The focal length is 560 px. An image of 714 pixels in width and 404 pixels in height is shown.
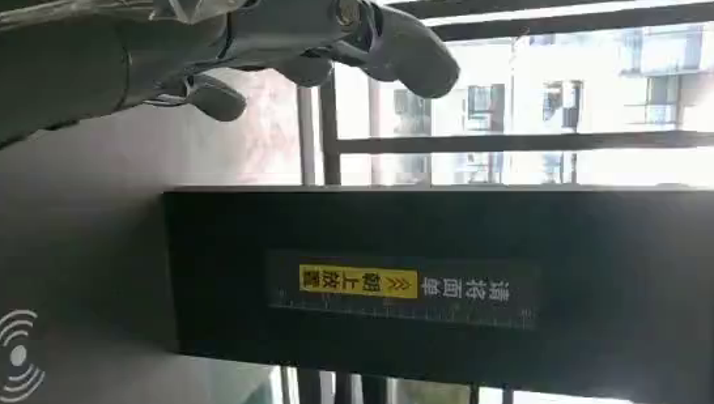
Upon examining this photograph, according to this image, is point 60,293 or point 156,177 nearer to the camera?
point 60,293

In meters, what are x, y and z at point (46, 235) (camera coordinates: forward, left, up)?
(0.345, 0.199, -0.022)

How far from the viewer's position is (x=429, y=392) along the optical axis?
1804mm

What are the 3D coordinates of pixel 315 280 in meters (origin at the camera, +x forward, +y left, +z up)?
(0.441, 0.033, -0.062)

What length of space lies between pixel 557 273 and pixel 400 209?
11.8cm

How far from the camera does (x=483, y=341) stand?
41.6cm

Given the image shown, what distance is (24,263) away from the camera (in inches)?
12.75

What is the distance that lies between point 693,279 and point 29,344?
16.50 inches

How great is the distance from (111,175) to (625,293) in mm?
374

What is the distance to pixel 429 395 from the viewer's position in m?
1.80

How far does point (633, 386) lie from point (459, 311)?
125mm

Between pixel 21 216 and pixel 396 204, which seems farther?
pixel 396 204

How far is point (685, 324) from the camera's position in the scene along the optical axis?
37.6 centimetres

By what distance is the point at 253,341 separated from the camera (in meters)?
0.46

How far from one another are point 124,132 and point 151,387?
8.27 inches

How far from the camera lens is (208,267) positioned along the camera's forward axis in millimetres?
463

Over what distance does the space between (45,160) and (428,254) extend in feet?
0.89

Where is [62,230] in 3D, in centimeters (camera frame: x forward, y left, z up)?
(35.8, 19.6, -1.9)

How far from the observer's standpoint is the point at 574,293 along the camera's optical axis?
39.2 centimetres

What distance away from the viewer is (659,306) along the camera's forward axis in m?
0.38
